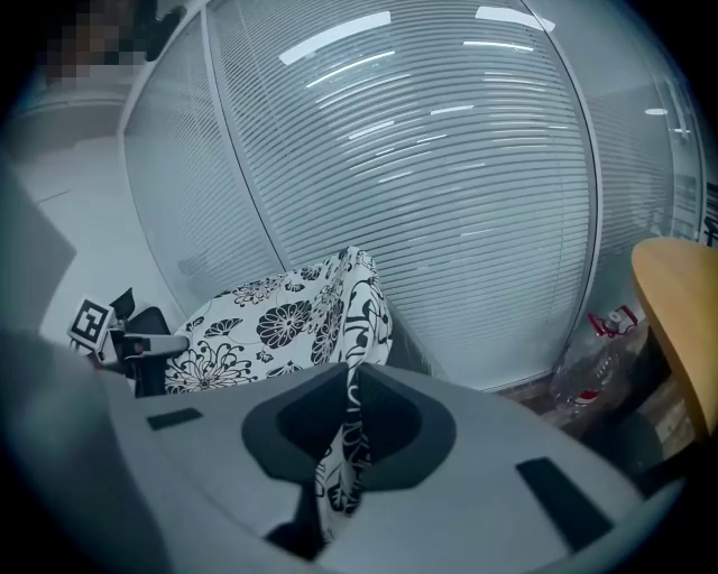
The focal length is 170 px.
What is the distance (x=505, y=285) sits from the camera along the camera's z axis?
44.6 cm

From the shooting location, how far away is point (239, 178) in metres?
0.46

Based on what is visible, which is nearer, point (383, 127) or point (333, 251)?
point (383, 127)

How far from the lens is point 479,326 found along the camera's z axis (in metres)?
0.52

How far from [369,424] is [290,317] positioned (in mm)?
179

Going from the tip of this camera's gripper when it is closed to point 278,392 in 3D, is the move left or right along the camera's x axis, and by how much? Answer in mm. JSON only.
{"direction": "left", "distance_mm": 28}

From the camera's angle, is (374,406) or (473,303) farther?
(473,303)

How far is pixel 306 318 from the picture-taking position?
0.22 m

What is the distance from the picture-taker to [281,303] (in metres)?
0.24

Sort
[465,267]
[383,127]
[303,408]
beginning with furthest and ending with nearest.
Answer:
[465,267] > [383,127] > [303,408]

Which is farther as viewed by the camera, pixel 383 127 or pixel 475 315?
pixel 475 315

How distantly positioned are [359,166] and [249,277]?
0.59 m

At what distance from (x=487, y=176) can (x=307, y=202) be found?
1.653ft

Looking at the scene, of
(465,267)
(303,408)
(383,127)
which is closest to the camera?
(303,408)

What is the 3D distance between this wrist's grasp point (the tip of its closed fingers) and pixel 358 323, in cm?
2.8

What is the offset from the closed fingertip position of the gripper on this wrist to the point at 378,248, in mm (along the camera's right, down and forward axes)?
(61, -159, 376)

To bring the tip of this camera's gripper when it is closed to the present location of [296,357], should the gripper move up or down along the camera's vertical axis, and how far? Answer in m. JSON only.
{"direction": "down", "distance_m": 0.033}

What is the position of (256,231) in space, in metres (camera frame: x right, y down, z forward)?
(-0.372, -0.192, 0.540)

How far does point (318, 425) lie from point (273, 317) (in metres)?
0.19

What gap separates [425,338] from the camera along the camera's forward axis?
1.918 feet

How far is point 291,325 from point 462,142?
55.0 cm

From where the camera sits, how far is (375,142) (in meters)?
0.36

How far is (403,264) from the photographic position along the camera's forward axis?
19.22 inches

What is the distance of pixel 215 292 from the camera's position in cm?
74.5

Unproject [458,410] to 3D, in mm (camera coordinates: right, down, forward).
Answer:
(38, 48, 51)

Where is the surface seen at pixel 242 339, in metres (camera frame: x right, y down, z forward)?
(-0.171, 0.079, 0.212)

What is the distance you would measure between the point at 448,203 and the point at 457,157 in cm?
12.3
